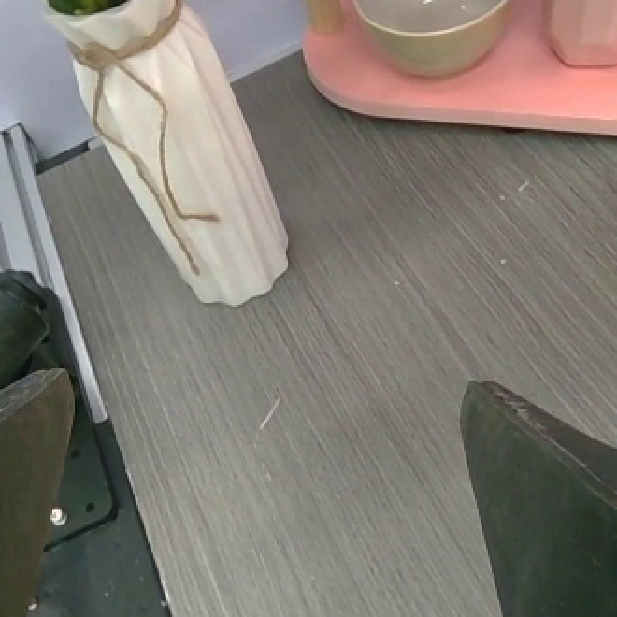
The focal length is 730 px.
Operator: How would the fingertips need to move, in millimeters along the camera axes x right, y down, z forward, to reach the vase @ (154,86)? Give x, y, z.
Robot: (-57, -128, 210)
